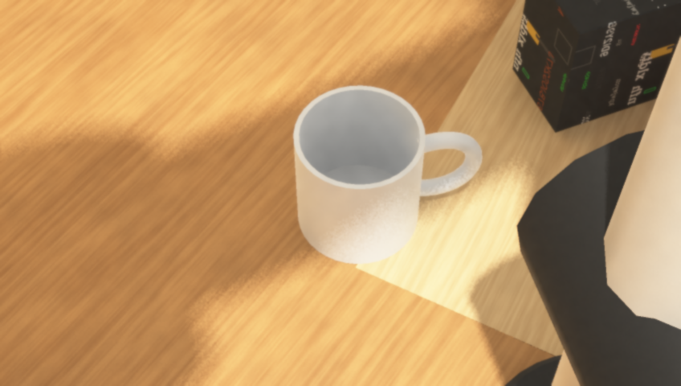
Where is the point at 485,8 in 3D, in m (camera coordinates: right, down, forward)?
(0.103, -0.132, 0.789)

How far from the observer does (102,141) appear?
2.357 ft

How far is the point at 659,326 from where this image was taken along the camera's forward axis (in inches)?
14.95

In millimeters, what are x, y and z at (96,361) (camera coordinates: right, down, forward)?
(-138, 95, 626)

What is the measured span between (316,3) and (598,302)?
0.443 metres

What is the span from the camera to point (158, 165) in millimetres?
707

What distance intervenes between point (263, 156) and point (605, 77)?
22.2 centimetres

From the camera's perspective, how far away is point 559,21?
665mm

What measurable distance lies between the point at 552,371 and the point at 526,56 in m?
0.232

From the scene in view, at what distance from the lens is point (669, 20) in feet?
2.203

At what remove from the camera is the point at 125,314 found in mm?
644

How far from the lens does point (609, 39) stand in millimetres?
662

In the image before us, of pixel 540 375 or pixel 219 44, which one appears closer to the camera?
pixel 540 375

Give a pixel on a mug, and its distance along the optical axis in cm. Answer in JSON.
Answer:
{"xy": [367, 153], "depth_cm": 69.1}

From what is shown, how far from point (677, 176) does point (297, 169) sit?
32.1 centimetres

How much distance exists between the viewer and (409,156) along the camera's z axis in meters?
0.663

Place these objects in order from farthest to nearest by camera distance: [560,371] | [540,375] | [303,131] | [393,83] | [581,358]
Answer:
[393,83] → [303,131] → [540,375] → [560,371] → [581,358]
